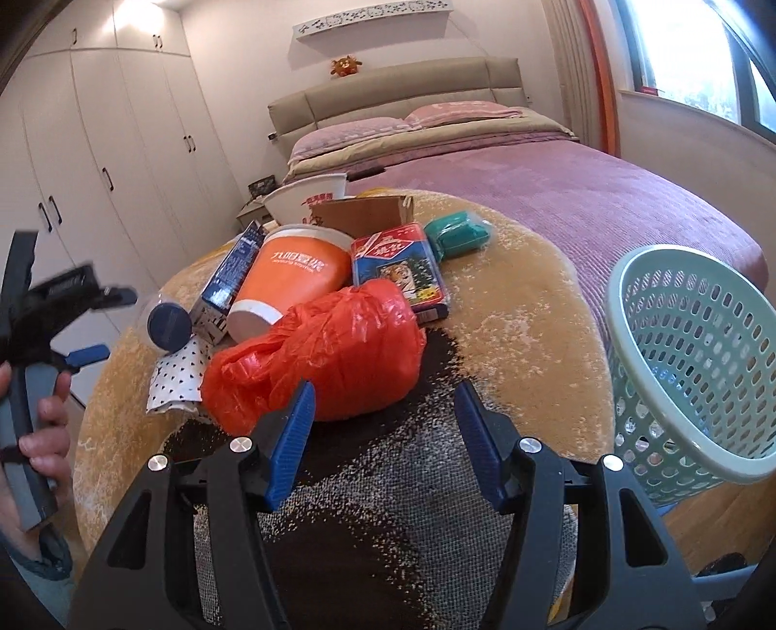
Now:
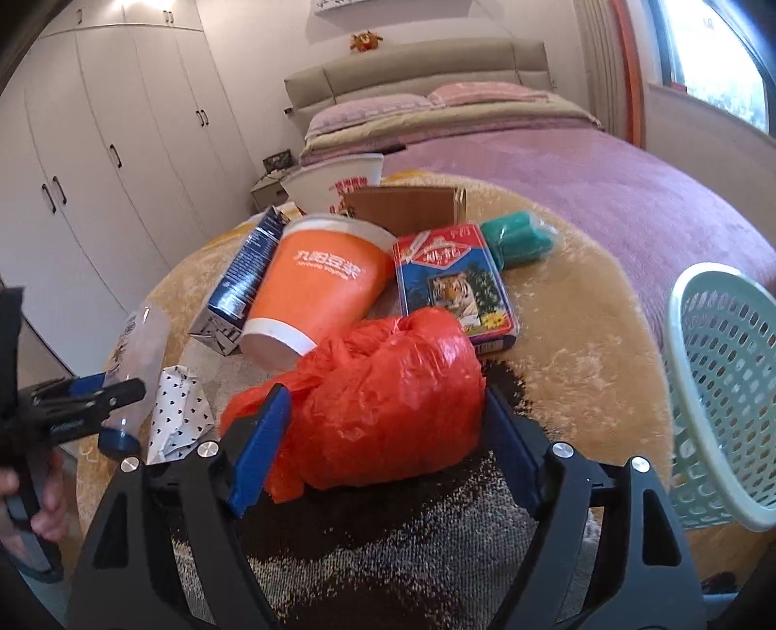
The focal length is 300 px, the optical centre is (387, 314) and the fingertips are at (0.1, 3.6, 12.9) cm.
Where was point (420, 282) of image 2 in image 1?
[371, 271]
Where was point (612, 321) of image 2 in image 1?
[542, 292]
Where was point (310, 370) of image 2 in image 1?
[280, 331]
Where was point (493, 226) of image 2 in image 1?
[435, 224]
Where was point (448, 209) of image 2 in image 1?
[395, 213]
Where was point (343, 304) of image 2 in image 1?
[309, 290]
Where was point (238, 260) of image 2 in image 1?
[226, 263]
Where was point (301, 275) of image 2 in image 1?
[276, 269]
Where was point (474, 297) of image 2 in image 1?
[412, 277]
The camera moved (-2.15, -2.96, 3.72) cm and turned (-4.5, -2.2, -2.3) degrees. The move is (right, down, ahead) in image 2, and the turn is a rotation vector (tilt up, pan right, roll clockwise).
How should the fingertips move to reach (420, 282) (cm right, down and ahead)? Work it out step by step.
In image 1: (371, 271)
Lens distortion: small
Without the rotation = (371, 271) rotated by (4.5, 2.2, 2.3) degrees = (385, 246)
Shift in y = 246 − 282 = -36 px
Pixels from centre = 246 − 314 = -68 px
Depth = (focal length × move down − pixels from centre × move ahead) / shift = (300 × (-2.96) − (-68) × 3.72) / (-36) = (-888 − (-252.96)) / (-36) = -635.04 / (-36) = 17.6 cm
Right of the camera = (x − centre x) × depth / focal length = (420 − 387) × 17.6 / 300 = 1.9 cm
Down from the camera = (y − centre y) × depth / focal length = (282 − 314) × 17.6 / 300 = -1.9 cm
Offset = (right, down, depth) − fingertips = (1.9, -1.9, 17.6) − (0.1, 3.6, 12.9) = (1.8, -5.5, 4.7) cm
If I closed now, would that point be between the fingertips? no
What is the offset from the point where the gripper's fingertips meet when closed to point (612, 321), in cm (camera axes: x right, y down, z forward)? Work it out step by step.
In image 1: (542, 292)
Lens distortion: too large to triangulate
Depth by eye ≈ 14.2 cm
Right of the camera ≈ 13.4 cm
Down from the camera ≈ 0.4 cm
Offset = (right, down, depth) − fingertips = (13.4, 0.4, 14.2) − (0.1, 3.6, 12.9) = (13.3, -3.2, 1.3) cm
If I closed now, would that point be between the fingertips? no
